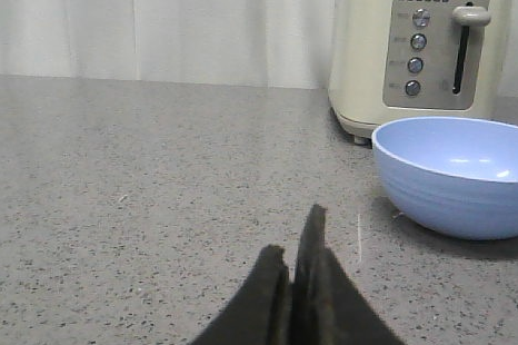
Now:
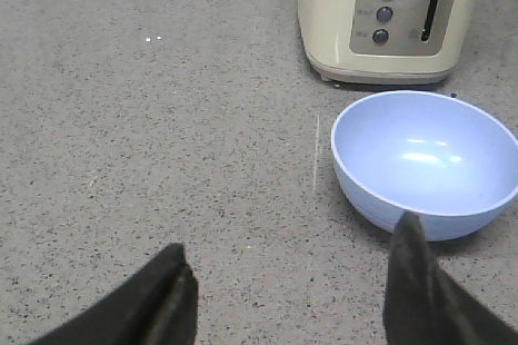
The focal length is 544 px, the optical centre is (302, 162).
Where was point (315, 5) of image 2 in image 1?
[348, 66]
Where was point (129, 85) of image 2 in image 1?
[165, 142]
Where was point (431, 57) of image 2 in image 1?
[463, 111]
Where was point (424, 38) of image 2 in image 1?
[455, 90]
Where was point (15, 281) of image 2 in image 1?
[28, 262]
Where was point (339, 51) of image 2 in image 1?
[373, 106]
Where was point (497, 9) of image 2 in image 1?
out of view
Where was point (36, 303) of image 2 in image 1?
[48, 279]
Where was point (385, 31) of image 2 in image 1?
[416, 83]
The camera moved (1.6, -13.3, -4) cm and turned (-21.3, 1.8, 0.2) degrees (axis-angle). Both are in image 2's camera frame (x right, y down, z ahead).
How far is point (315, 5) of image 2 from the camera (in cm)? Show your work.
Same point in image 1: (348, 66)
Lens distortion: small
Corrected for the turn = (348, 66) rotated by (21.3, -1.8, -0.2) degrees = (336, -168)
Parallax in y = -168 − 5 = -173 px
Pixels from centre = -168 − 162 = -330 px
Depth = (focal length × move down − pixels from centre × move ahead) / parallax = (544 × (-13.3) − (-330) × (-4)) / (-173) = (-7235.2 − 1320) / (-173) = -8555.2 / (-173) = 49.5 cm
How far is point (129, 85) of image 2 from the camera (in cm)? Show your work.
Same point in image 1: (165, 142)
Lens distortion: small
Corrected for the turn = (165, 142) rotated by (21.3, -1.8, -0.2) degrees = (133, -74)
Parallax in y = -74 − 85 = -159 px
Pixels from centre = -74 − 162 = -236 px
Depth = (focal length × move down − pixels from centre × move ahead) / parallax = (544 × (-13.3) − (-236) × (-4)) / (-159) = (-7235.2 − 944) / (-159) = -8179.2 / (-159) = 51.4 cm
